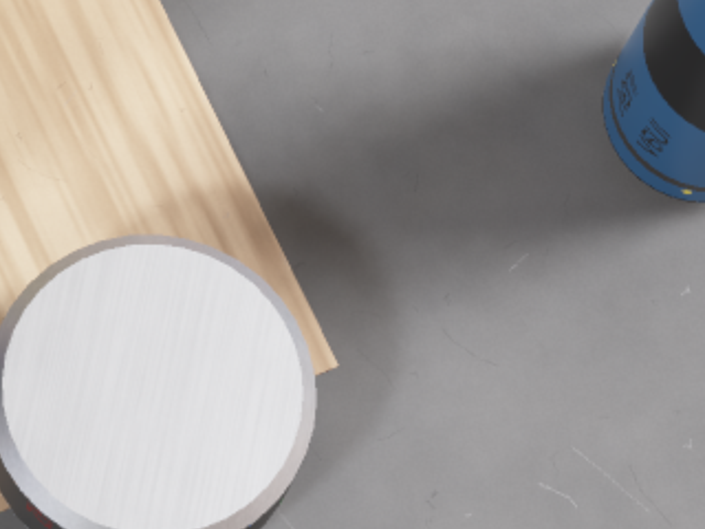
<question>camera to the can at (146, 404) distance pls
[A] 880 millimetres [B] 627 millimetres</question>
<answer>A</answer>
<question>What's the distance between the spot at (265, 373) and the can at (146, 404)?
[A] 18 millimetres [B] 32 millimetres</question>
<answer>B</answer>
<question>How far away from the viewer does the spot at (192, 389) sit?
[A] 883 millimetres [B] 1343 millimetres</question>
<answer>A</answer>
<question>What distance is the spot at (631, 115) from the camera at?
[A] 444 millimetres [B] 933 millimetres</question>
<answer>B</answer>
